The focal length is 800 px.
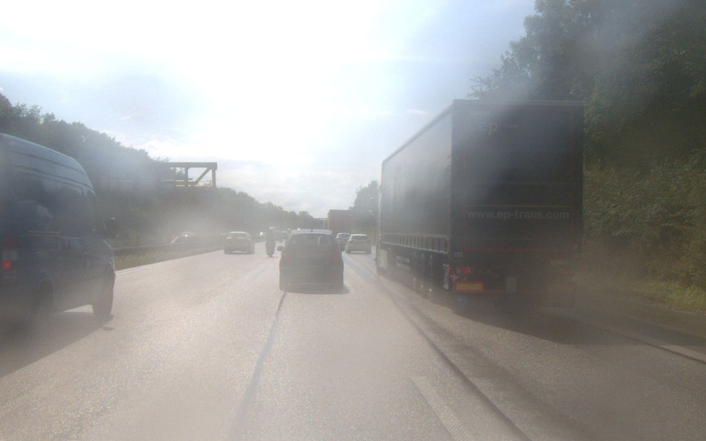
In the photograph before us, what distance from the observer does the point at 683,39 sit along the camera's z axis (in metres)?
29.9

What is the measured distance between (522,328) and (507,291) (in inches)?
82.7

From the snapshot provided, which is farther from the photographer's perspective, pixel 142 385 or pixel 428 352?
pixel 428 352

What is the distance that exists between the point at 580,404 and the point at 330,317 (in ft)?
24.6

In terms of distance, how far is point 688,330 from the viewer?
13219 millimetres

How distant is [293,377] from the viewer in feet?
27.8

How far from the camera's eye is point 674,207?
27.4m

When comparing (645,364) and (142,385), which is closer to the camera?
(142,385)

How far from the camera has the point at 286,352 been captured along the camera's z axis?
33.1ft

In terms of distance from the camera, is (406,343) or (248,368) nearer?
(248,368)

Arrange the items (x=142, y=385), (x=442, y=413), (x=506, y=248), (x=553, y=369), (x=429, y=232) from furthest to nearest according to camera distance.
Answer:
(x=429, y=232), (x=506, y=248), (x=553, y=369), (x=142, y=385), (x=442, y=413)

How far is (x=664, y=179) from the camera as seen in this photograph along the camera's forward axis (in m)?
30.2

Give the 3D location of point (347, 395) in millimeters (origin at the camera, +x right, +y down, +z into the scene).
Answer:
(-56, 1559, 7503)

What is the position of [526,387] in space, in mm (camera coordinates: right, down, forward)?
(1751, 1611, 8160)

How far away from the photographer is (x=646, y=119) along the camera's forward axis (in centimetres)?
3857

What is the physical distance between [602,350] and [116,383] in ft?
20.7

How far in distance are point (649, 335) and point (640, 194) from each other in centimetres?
1936

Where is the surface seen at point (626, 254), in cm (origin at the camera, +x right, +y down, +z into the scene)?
(994, 118, 2968)

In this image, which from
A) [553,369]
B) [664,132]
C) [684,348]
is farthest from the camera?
[664,132]

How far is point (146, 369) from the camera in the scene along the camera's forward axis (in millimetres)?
8835

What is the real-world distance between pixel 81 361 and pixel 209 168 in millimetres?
70300

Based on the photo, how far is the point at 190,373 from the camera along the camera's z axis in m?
8.54

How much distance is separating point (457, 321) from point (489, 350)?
339cm
